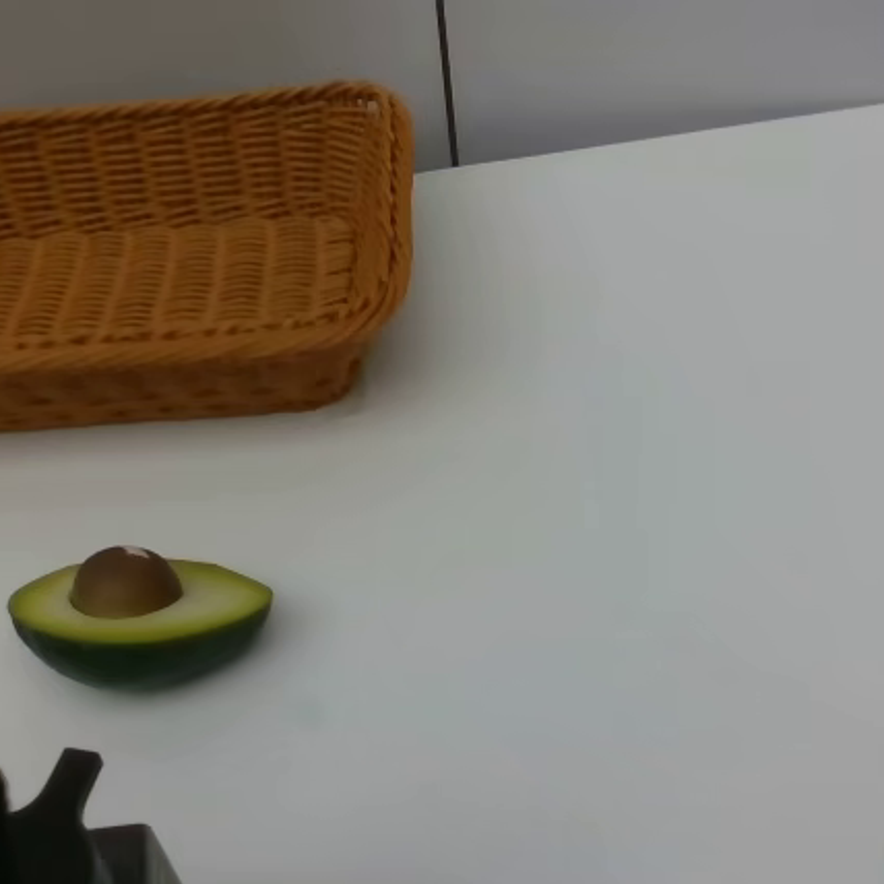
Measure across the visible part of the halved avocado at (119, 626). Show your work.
True size ≈ 8.6 cm
Endpoints: (16, 633), (266, 617)
Apparent size = sqrt((266 - 16)^2 + (633 - 617)^2) = 251 px
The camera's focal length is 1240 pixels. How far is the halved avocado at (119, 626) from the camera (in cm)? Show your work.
Depth = focal length * true size / apparent size = 1240 * 8.6 / 251 = 42.5 cm
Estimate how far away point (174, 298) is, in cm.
61.2
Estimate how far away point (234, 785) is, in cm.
43.0
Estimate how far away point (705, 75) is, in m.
0.66
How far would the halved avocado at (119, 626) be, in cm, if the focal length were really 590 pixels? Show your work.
Depth = focal length * true size / apparent size = 590 * 8.6 / 251 = 20.2 cm
